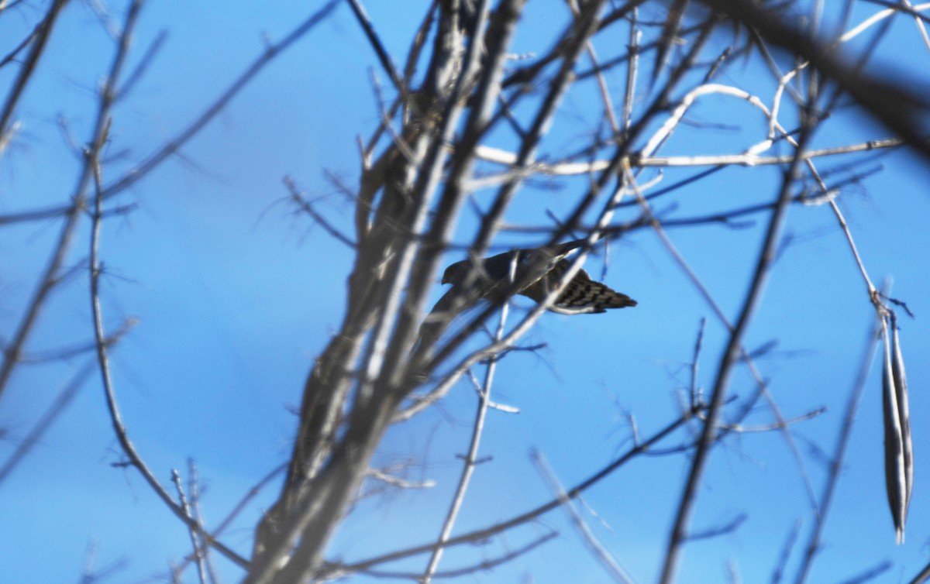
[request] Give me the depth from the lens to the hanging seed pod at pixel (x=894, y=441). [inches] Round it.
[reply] 59 inches
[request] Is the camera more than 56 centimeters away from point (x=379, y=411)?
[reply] yep
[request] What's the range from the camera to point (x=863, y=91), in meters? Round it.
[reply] 0.79 meters
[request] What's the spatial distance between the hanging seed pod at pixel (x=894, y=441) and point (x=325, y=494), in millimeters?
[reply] 654 millimeters
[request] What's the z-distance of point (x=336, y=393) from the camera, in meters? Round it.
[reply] 1.38 meters
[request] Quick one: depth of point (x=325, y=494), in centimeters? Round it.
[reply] 125 centimeters
